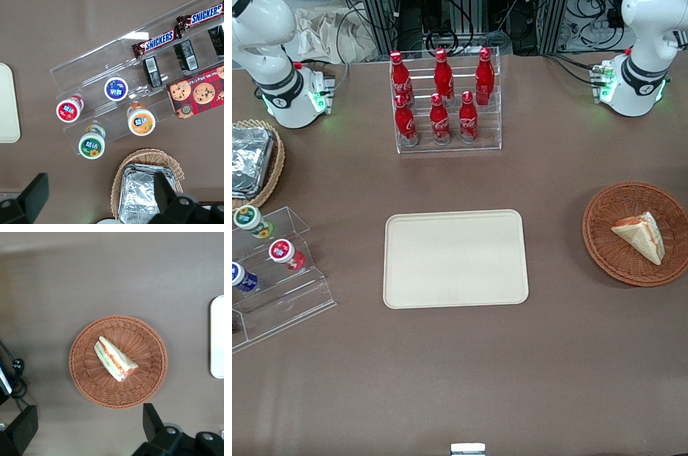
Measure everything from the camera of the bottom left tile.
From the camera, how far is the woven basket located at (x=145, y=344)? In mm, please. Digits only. 572
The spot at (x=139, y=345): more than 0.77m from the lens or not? no
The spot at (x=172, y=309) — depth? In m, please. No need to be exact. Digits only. 0.56
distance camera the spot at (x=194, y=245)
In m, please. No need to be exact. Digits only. 0.52
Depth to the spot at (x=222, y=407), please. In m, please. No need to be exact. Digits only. 0.61
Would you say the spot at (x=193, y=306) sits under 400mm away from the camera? no
